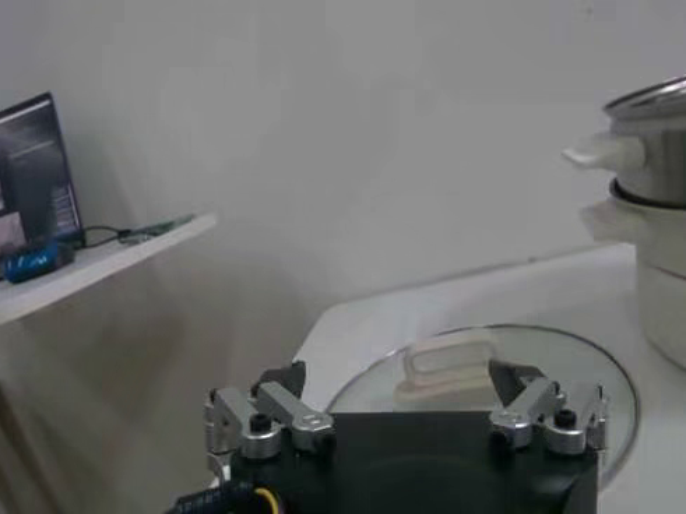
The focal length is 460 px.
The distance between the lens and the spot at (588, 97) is sixty-one centimetres.
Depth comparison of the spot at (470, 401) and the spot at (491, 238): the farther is the spot at (491, 238).
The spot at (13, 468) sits one hundred eleven centimetres from the camera.
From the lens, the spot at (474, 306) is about sixty-one centimetres away.
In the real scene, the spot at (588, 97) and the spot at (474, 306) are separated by thirty-three centimetres, point to point.
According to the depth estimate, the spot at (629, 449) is thirty-one centimetres from the camera.
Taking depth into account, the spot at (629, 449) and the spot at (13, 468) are one hundred thirty-one centimetres apart.
